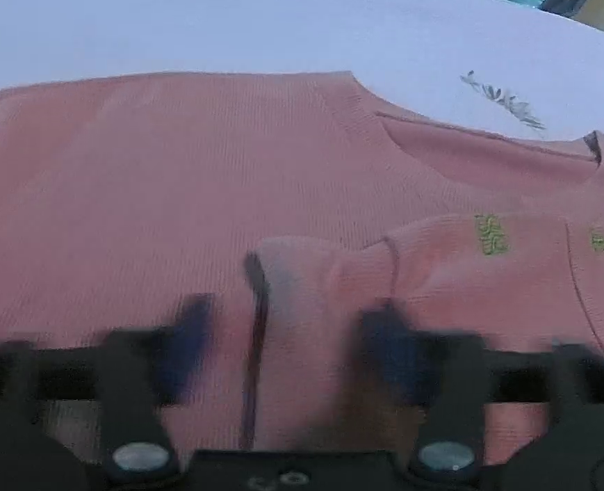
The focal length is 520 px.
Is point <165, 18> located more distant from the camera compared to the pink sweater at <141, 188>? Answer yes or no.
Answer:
yes
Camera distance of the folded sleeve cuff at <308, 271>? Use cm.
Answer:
17.4 centimeters
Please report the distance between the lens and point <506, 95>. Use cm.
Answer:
31.2 centimeters
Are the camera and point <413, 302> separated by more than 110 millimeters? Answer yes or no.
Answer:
yes
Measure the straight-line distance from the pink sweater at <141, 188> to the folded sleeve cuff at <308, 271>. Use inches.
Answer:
2.8 inches
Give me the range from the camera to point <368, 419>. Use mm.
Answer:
149 millimeters
